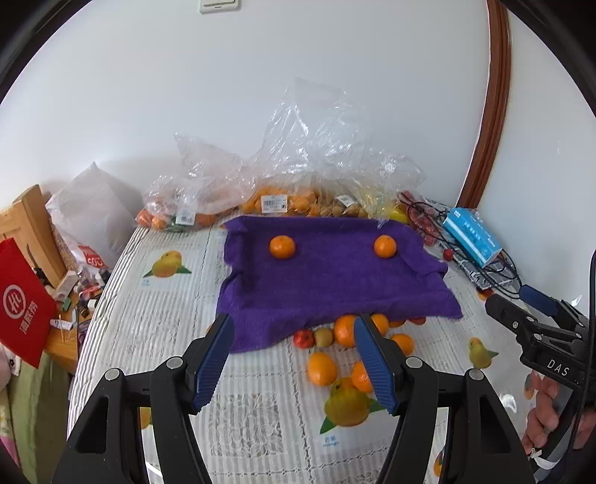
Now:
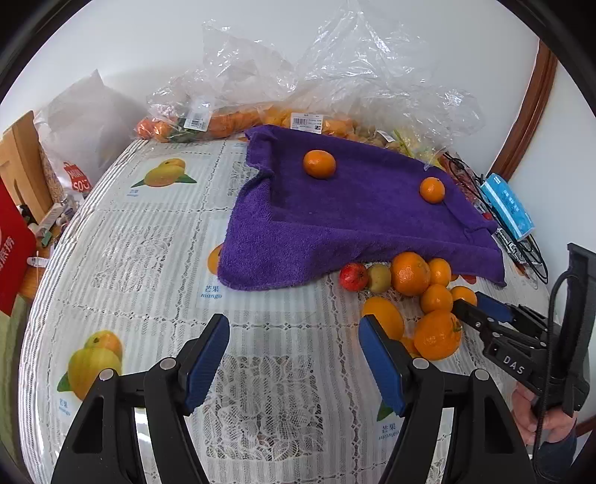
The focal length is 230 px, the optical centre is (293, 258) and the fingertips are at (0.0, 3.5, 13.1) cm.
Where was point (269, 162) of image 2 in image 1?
[241, 257]
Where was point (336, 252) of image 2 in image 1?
[287, 326]
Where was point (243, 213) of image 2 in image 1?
[224, 303]
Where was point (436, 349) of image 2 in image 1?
[365, 384]
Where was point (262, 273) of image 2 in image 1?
[239, 343]
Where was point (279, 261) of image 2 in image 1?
[249, 335]
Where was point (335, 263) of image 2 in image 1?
[289, 331]
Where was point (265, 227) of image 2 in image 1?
[238, 314]
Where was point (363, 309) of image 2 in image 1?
[308, 361]
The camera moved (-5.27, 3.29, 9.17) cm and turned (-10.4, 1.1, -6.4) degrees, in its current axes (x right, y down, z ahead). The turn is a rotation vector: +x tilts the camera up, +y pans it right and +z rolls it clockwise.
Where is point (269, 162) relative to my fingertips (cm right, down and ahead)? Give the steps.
In image 1: (241, 257)
Lens distortion: too large to triangulate
Depth ≈ 22.9 cm
Right of the camera ≈ -2.5 cm
Down from the camera ≈ -10.3 cm
From the fingertips = (right, down, depth) - fingertips = (-2.5, -10.3, 22.9) - (0.0, 3.5, 13.1) = (-2.5, -13.8, 9.8) cm
Would the fingertips close on that exact spot? no
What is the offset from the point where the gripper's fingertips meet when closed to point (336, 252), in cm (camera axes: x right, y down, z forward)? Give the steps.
In image 1: (287, 326)
Lens distortion: small
With the camera's turn undone = (287, 326) rotated by (10.4, -1.1, 6.4) degrees = (278, 281)
Parallax in x = 278 - 336 = -58 px
Pixels from centre = 278 - 293 = -15 px
Depth = (focal length · move right - pixels from centre · move ahead) / parallax = (230 · (-5.27) - (-15) · 9.17) / (-58) = (-1212.1 - (-137.55)) / (-58) = -1074.55 / (-58) = 18.5 cm
Right of the camera = (x - centre x) · depth / focal length = (336 - 293) · 18.5 / 230 = 3.5 cm
Down from the camera = (y - centre y) · depth / focal length = (252 - 258) · 18.5 / 230 = -0.5 cm
From the fingertips = (right, down, depth) - fingertips = (3.5, -0.5, 18.5) - (0.0, 3.5, 13.1) = (3.5, -4.0, 5.4) cm
Would the fingertips close on that exact spot? no
